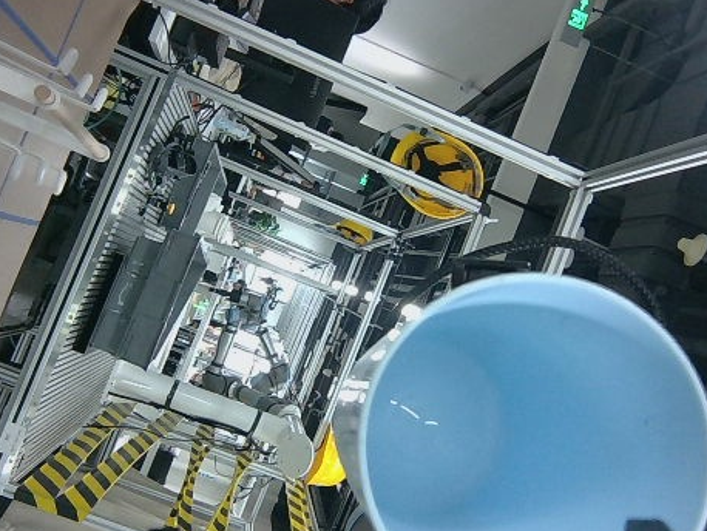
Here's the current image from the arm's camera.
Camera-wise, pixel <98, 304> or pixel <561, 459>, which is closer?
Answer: pixel <561, 459>
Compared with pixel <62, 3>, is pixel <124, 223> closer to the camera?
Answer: no
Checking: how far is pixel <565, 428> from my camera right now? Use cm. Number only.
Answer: 21.8
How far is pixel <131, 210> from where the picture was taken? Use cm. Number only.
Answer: 196.5
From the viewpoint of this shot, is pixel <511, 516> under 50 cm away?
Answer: yes
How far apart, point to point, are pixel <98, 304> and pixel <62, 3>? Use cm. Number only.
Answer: 113.6
